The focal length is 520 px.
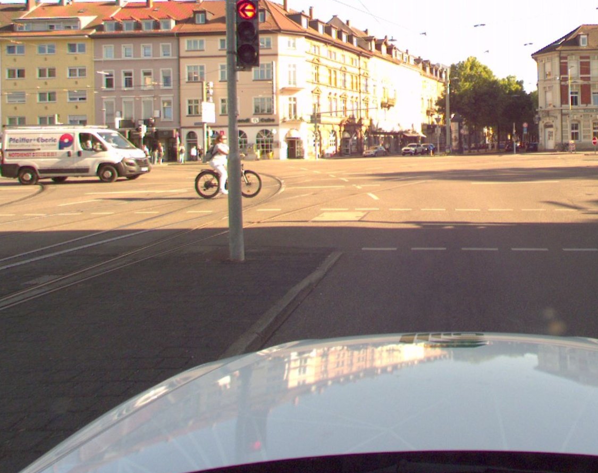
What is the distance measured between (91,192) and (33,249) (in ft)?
34.0

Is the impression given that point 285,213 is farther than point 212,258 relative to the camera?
Yes

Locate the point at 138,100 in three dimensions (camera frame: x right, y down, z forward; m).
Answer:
(-17.47, -15.45, 63.34)

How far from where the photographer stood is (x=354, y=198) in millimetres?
12861

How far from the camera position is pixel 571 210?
9482mm

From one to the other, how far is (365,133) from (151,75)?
95.5 ft

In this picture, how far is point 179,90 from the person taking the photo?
6172 cm

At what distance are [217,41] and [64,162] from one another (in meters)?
41.2

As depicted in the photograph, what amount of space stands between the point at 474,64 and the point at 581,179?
53.8 metres

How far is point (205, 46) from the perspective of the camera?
6008 cm

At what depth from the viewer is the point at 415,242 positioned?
24.3 feet

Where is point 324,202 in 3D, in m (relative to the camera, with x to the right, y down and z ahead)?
(0.65, -0.78, 12.39)

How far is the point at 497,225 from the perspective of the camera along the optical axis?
8.39 metres

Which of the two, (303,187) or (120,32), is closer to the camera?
(303,187)

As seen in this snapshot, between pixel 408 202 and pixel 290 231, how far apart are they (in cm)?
409

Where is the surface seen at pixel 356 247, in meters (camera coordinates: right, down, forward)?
(0.85, 0.16, 7.40)

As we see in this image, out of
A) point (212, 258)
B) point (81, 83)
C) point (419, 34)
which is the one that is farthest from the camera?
point (81, 83)

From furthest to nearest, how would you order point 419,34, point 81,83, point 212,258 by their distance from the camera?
point 81,83 > point 419,34 > point 212,258

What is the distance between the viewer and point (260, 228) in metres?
9.11

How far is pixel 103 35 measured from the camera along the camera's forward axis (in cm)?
6247

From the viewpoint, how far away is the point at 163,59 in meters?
61.7

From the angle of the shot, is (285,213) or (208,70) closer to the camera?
(285,213)

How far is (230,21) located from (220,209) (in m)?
5.95
